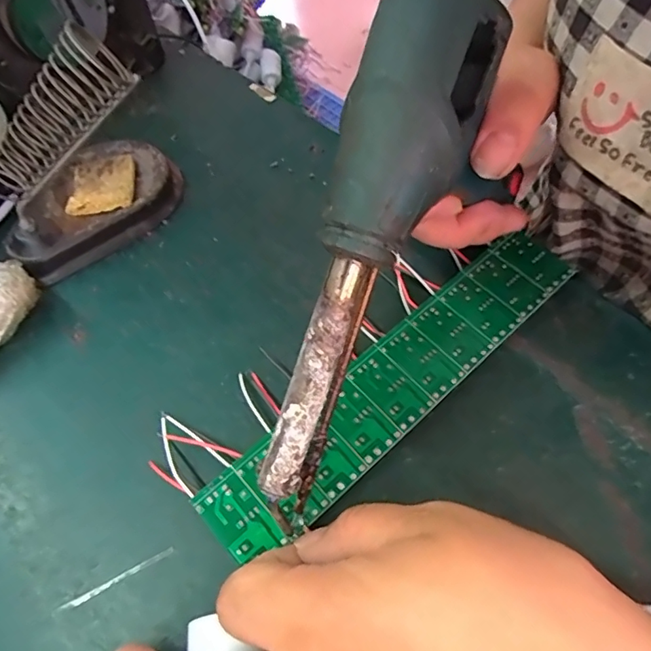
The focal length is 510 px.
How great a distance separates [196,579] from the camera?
0.637 ft

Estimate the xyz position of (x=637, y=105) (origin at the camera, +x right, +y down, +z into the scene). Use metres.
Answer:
(0.103, -0.073, 0.169)

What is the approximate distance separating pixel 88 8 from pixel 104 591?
0.335m

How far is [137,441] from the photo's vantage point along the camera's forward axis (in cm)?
22.7

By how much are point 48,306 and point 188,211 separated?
94 millimetres

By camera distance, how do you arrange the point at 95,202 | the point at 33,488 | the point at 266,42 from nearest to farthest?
the point at 33,488, the point at 95,202, the point at 266,42

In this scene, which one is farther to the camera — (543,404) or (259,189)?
(259,189)

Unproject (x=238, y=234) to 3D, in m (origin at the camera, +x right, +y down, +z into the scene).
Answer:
(-0.050, -0.053, 0.295)

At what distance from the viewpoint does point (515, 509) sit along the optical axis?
0.655ft

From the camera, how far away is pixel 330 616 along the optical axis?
137 mm

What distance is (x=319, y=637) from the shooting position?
0.448 ft

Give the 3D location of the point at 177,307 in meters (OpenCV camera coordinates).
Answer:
(-0.077, -0.009, 0.268)

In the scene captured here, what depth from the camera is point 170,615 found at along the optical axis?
188mm

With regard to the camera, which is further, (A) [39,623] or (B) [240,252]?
(B) [240,252]

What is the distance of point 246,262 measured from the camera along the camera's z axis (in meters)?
0.284

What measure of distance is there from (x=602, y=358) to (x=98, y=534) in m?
0.234

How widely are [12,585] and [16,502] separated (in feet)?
0.106

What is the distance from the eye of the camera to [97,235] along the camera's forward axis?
0.284 meters

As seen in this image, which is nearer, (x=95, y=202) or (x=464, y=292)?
(x=464, y=292)

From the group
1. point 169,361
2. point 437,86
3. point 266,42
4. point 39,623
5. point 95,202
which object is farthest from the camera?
point 266,42

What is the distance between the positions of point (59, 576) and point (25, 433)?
68mm

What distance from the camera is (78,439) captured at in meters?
0.230

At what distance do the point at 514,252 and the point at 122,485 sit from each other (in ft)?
0.699
